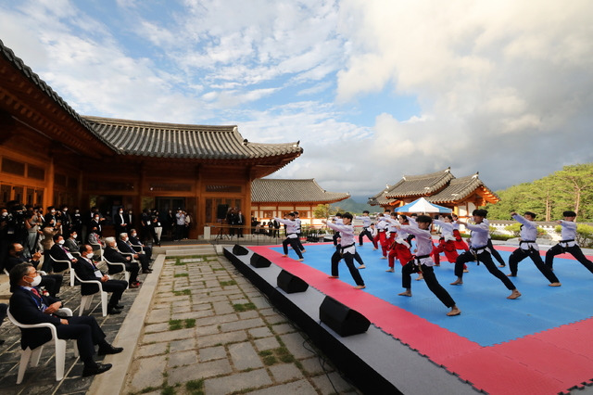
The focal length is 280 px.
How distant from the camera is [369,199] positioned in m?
33.6

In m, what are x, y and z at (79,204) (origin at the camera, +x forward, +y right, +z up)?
(11.69, -9.22, -0.30)

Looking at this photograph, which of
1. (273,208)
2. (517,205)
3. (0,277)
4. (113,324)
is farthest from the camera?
(517,205)

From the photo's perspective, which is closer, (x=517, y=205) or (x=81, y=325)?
(x=81, y=325)

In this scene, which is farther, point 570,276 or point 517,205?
point 517,205

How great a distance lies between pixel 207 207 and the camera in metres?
13.4

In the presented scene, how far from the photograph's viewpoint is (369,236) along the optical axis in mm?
11461

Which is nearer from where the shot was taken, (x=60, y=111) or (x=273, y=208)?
(x=60, y=111)

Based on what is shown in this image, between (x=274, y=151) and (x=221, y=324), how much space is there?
9381 millimetres

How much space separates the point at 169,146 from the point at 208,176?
8.83 ft

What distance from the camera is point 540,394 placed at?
2.40 m

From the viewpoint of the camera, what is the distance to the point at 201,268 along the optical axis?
845 cm

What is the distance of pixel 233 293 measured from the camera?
5941mm

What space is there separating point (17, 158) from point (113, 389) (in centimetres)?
779

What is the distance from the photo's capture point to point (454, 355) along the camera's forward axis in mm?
3062

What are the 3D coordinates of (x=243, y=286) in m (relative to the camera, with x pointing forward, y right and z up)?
(6.55, -1.27, -2.11)

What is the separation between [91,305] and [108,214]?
876cm

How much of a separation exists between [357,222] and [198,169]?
1980 inches

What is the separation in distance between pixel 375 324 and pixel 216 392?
2.29m

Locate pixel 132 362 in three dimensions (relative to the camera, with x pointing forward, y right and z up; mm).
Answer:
(3230, -1919, -1930)

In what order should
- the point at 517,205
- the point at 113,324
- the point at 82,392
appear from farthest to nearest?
1. the point at 517,205
2. the point at 113,324
3. the point at 82,392

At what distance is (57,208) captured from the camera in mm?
9641

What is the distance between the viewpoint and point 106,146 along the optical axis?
9.06m
